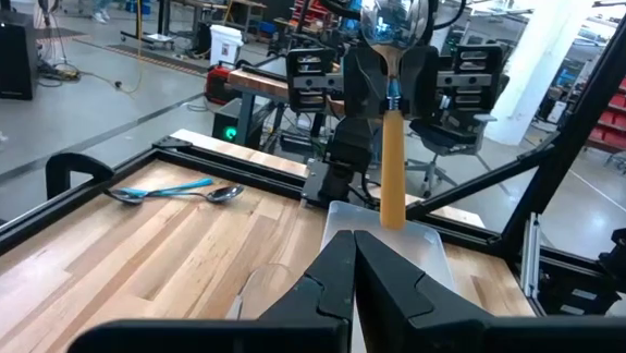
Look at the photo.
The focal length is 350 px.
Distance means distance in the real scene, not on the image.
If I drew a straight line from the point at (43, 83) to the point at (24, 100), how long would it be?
21.0 in.
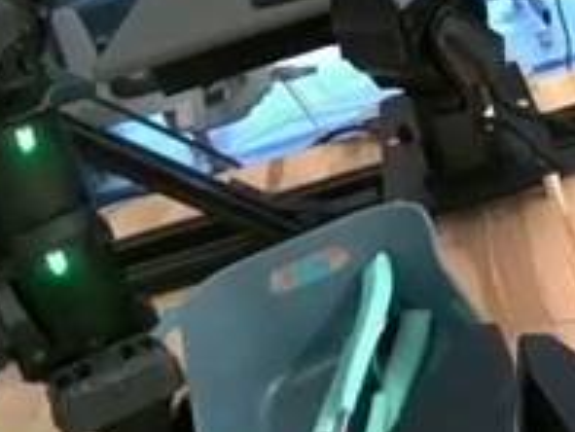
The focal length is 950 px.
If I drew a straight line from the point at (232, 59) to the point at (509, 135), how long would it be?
19.4 in.
